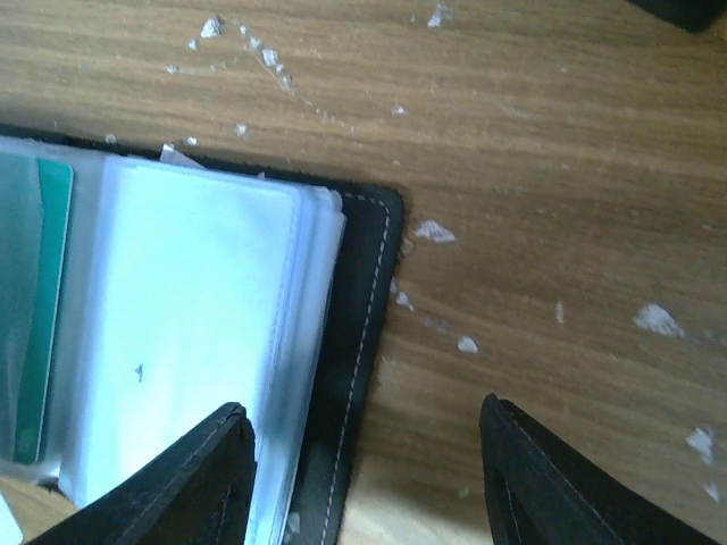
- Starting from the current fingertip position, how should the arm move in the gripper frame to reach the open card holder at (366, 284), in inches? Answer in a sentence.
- The move is 0.0 inches to the left, 0.9 inches up and 0.8 inches forward.
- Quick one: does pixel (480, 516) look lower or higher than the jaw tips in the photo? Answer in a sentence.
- Pixel (480, 516) is lower in the photo.
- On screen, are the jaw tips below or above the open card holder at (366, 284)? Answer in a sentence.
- The jaw tips appear below the open card holder at (366, 284) in the image.
